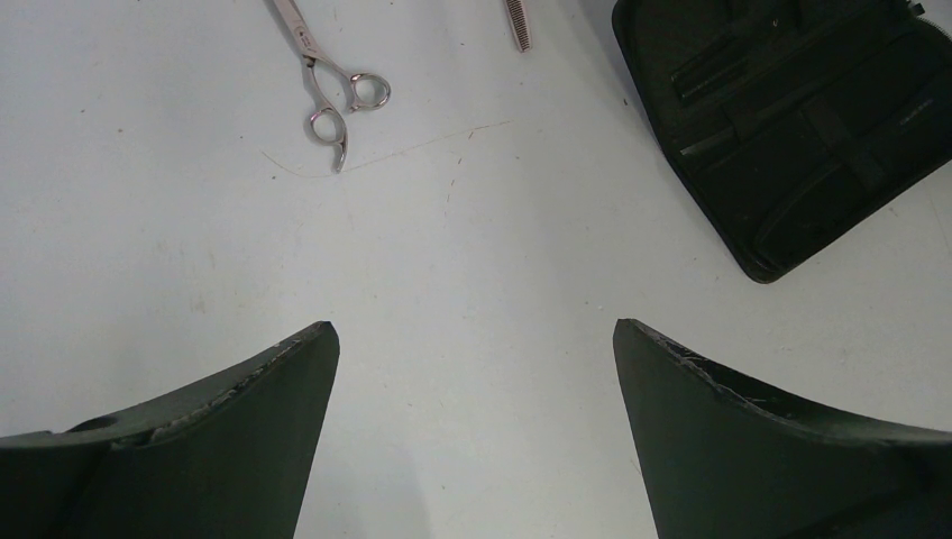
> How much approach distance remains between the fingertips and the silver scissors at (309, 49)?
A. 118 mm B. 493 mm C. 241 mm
C
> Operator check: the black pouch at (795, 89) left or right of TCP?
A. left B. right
B
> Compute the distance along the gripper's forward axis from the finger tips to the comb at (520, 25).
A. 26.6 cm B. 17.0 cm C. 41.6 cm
A
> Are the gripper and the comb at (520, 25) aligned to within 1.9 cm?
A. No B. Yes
A
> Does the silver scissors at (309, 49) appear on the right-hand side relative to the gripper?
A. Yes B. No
B
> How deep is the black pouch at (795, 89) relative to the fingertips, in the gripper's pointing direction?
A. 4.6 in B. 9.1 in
B
